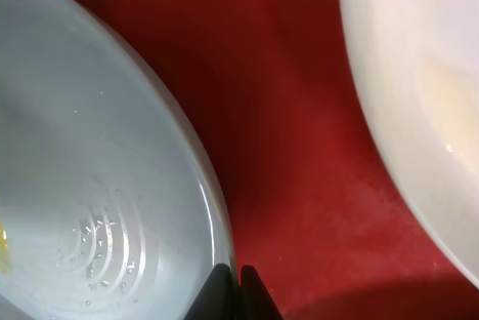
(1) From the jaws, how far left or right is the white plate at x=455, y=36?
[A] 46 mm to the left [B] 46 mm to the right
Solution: B
